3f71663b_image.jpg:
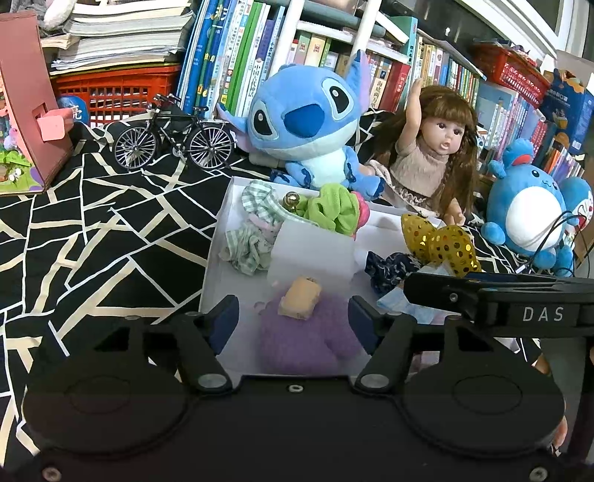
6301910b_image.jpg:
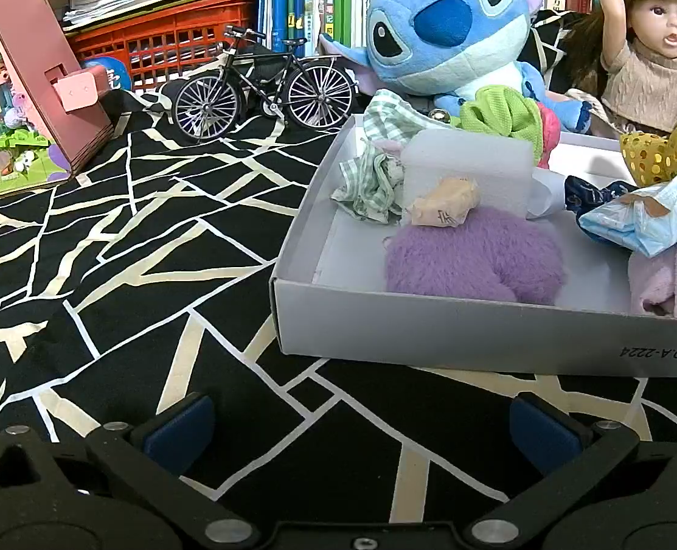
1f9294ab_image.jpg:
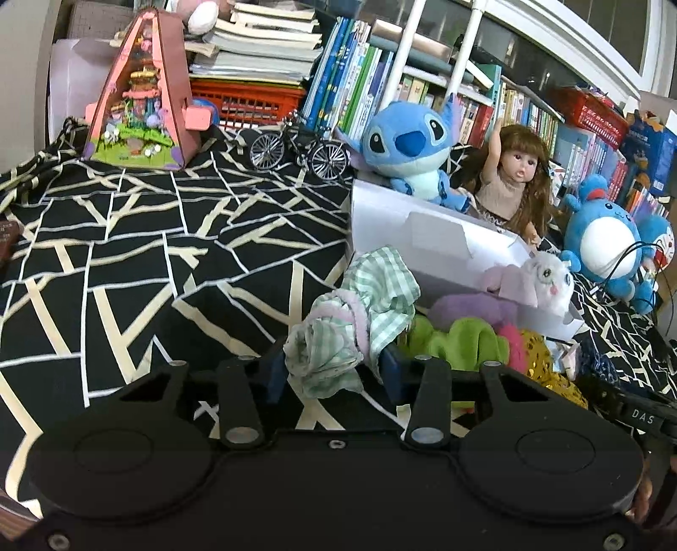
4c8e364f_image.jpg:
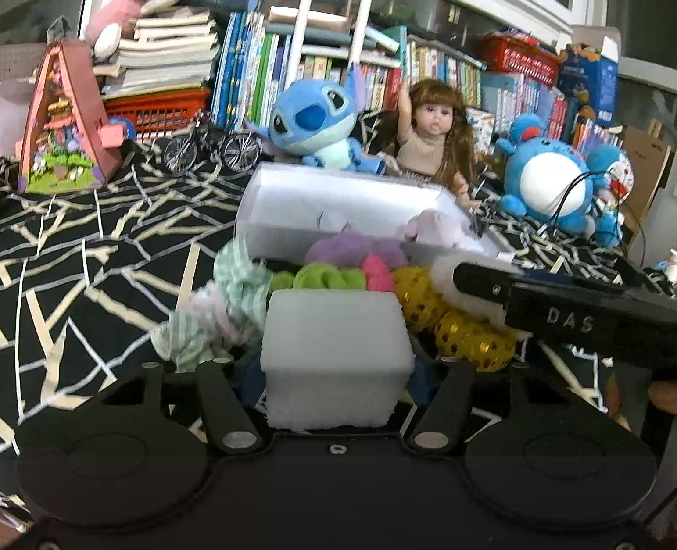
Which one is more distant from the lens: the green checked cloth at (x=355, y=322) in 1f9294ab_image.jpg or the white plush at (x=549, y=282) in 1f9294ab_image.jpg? white plush
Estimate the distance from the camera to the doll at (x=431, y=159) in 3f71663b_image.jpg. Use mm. 392
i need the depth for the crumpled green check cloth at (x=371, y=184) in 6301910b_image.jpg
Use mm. 246
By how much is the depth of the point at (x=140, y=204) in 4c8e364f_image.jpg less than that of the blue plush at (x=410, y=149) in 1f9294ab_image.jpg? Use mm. 85
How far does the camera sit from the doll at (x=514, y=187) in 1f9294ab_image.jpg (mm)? 509
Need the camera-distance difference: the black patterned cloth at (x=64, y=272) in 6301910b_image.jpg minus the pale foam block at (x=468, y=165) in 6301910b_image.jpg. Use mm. 31
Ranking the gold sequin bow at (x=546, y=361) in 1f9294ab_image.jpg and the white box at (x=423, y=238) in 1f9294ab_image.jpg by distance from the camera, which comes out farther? white box
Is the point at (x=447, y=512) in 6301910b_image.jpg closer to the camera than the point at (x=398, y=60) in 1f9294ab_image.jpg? yes
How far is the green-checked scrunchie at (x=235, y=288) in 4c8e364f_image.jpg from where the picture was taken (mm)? 184
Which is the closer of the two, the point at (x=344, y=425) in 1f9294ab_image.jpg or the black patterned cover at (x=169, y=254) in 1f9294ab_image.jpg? point at (x=344, y=425) in 1f9294ab_image.jpg
